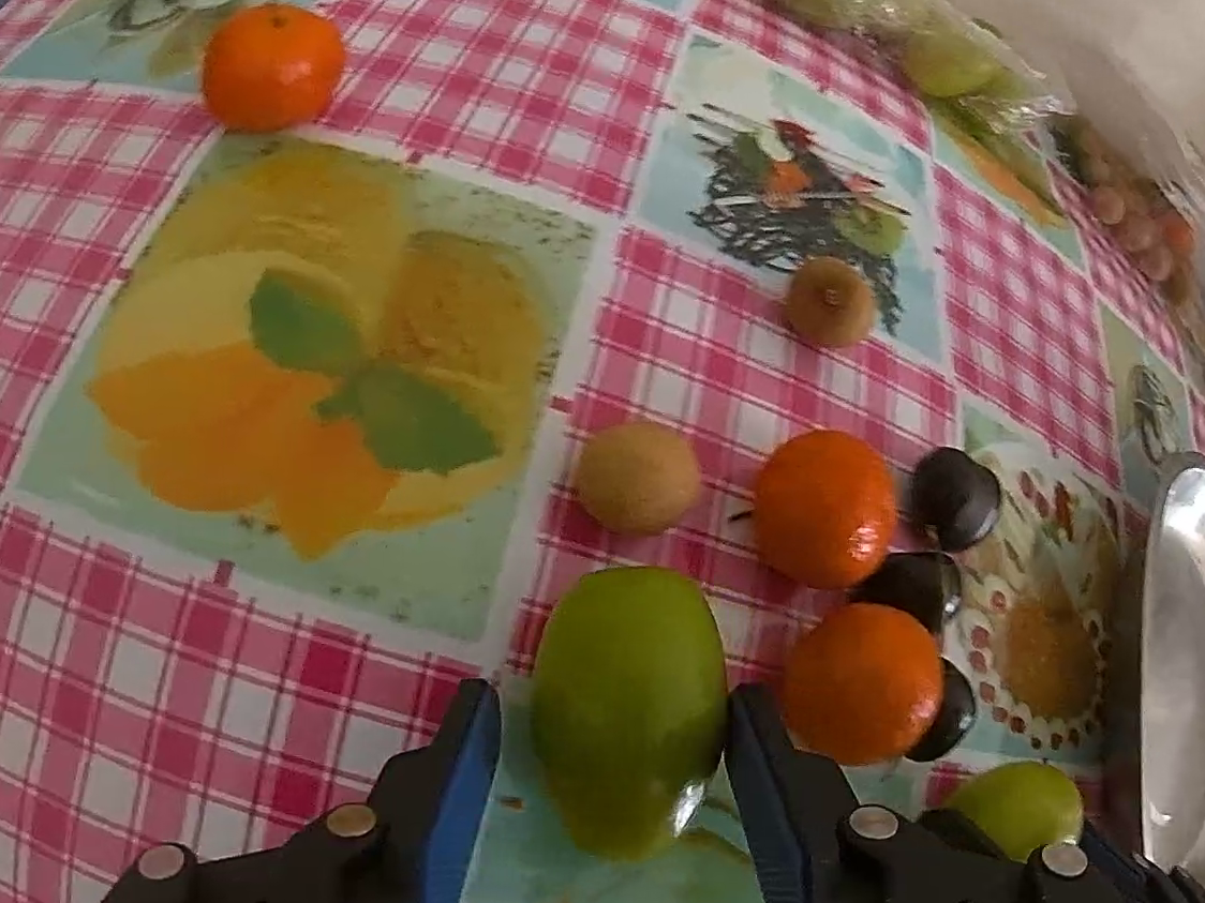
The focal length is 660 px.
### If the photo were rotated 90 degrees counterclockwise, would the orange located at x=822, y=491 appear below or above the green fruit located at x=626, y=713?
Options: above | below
above

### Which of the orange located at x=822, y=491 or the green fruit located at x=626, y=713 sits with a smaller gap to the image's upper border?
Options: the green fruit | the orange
the orange

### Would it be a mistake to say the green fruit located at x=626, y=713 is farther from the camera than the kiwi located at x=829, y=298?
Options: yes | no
yes

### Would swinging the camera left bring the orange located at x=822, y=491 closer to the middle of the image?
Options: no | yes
no

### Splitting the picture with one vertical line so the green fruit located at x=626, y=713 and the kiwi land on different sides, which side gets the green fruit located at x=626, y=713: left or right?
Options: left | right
left

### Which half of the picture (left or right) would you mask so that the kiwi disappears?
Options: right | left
right

